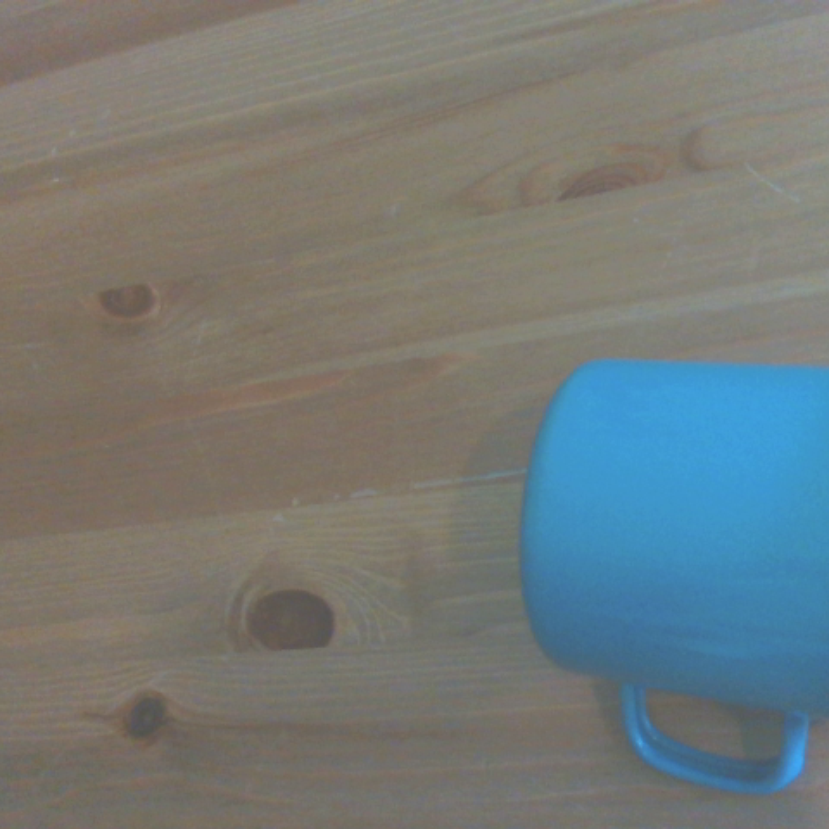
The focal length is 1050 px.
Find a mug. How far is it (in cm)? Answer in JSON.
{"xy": [717, 522], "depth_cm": 23.1}
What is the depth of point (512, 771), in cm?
30.6
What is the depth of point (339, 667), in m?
0.33
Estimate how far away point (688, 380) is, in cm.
25.4
